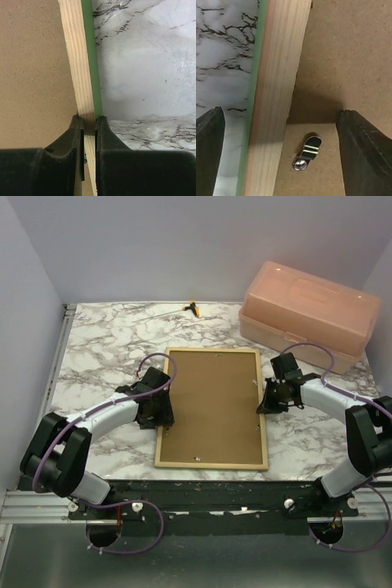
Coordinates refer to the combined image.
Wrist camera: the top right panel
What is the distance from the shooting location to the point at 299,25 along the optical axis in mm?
120

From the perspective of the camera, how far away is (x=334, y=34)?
0.455 feet

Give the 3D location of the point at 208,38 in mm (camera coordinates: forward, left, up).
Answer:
(136, 34, 24)

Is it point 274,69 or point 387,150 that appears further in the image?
point 274,69

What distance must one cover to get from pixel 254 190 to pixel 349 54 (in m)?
0.076

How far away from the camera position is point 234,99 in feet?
0.506

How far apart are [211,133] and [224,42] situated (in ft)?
0.122

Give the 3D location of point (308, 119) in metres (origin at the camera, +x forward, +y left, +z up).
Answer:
(0.161, -0.007, -0.010)

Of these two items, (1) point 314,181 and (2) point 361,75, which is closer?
(2) point 361,75

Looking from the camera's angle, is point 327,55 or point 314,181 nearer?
point 327,55

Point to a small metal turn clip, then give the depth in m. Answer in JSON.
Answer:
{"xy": [308, 151], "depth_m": 0.171}

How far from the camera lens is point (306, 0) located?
4.54 inches

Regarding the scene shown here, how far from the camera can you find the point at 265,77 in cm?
12.9

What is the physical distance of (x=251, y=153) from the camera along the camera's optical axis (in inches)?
5.79

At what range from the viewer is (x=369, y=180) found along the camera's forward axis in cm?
9.2

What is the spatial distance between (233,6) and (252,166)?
6.9 cm

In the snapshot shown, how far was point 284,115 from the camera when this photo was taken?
14.0 cm

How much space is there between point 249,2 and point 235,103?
48 mm
